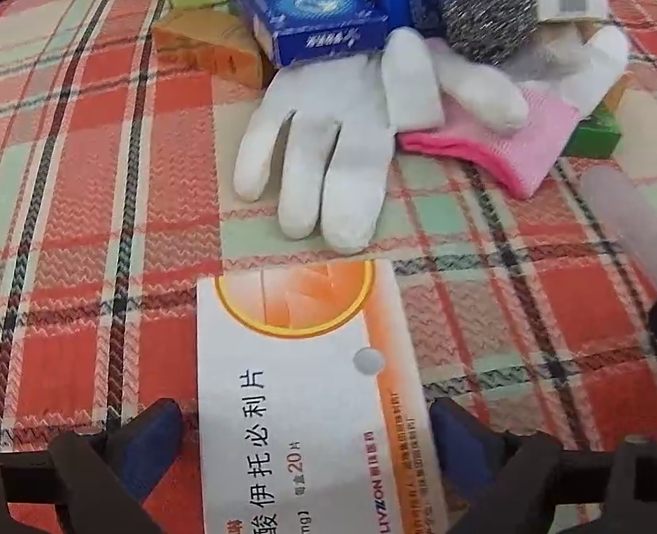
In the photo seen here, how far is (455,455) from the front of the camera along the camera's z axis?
12.4 centimetres

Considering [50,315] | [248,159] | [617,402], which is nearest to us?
[617,402]

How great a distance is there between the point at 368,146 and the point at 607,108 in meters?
0.136

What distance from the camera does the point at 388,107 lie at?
0.228m

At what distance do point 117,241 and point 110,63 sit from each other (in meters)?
0.151

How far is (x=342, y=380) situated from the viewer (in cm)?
14.8

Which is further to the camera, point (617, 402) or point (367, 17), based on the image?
point (367, 17)

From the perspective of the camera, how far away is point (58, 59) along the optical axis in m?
0.298

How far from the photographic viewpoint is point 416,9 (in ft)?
0.823

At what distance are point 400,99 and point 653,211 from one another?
137 millimetres

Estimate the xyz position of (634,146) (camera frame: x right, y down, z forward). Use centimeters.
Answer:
(17.3, -6.8, 25.0)

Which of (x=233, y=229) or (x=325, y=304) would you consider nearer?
(x=325, y=304)

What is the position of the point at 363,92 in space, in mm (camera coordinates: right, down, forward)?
(17, -81, 232)

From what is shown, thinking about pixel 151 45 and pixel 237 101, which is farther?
pixel 151 45

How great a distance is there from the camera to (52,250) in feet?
0.668

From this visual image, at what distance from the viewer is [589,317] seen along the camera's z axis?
18.4cm

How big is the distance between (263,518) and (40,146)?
227 millimetres

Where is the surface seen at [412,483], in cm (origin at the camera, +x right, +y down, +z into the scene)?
(2.3, 5.8, 13.1)

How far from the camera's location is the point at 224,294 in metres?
0.164

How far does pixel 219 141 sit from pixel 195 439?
5.76 inches

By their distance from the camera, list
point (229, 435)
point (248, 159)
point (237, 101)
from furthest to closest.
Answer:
point (237, 101)
point (248, 159)
point (229, 435)

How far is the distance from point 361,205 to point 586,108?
12.3cm

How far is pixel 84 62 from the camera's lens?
293 millimetres
